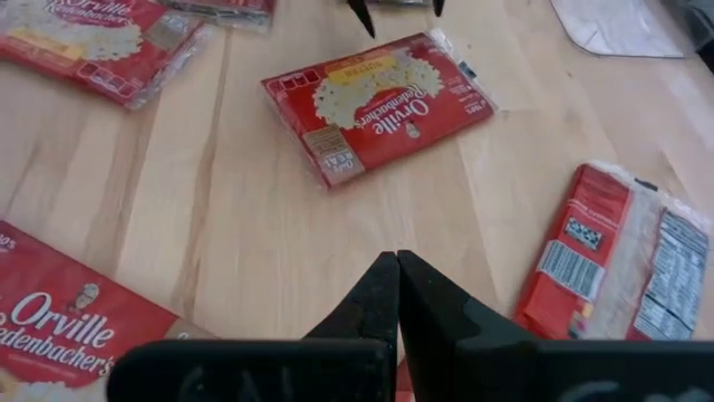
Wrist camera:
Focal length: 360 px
Distance from the fingertips to the red packet: 19.2 cm.
